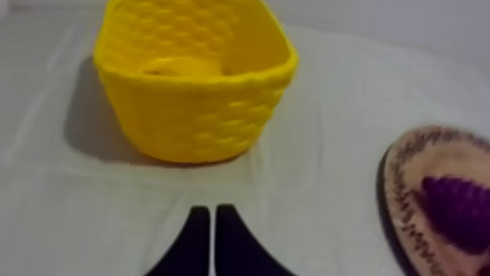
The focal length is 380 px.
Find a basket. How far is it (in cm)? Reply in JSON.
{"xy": [192, 81], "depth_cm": 29.6}
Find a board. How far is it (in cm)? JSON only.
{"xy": [426, 208], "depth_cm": 35.9}
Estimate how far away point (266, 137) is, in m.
0.440
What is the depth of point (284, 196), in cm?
37.1
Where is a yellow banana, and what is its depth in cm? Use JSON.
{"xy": [176, 65], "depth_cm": 51.2}
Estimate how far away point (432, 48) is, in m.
0.686
